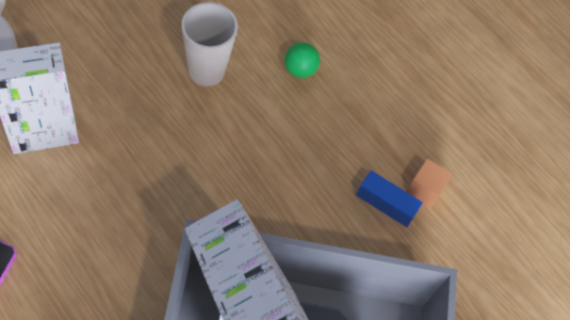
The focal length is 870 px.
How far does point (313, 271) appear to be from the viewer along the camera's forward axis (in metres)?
1.006

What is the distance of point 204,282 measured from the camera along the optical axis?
103.5 centimetres

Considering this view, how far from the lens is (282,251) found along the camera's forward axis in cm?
96.6

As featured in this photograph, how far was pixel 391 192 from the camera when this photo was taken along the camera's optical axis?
108.7 cm

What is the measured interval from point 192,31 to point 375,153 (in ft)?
0.945

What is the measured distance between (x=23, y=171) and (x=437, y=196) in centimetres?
52.0

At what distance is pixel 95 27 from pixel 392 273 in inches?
21.03

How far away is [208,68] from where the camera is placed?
1.113 metres

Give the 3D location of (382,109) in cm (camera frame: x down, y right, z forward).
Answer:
(-6.8, 13.1, 117.8)

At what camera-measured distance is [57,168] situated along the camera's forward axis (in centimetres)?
108.2

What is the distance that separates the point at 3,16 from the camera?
1.176m

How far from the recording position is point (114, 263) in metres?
1.036

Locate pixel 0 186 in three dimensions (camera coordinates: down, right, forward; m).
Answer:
(0.034, -0.354, 1.062)
